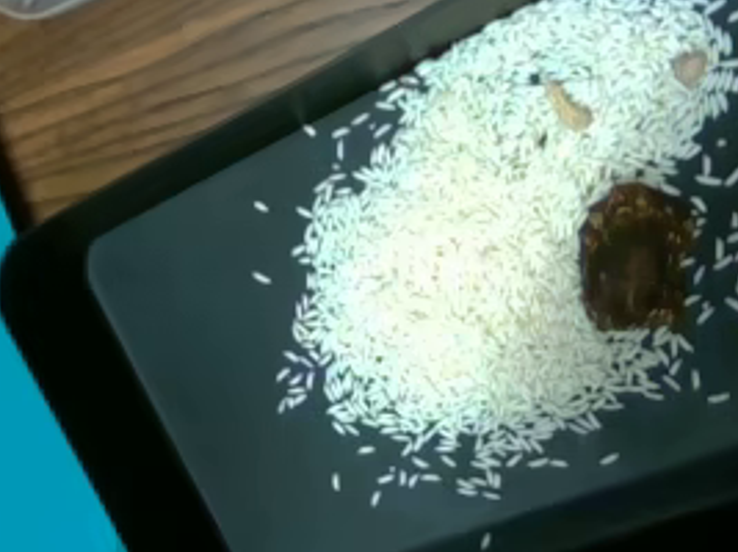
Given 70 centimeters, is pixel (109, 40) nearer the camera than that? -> Yes
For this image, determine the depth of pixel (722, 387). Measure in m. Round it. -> 0.28
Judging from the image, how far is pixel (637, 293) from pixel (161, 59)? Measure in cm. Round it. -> 17
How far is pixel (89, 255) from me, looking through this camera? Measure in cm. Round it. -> 32
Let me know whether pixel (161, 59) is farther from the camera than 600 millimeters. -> No
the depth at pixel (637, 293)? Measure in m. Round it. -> 0.27
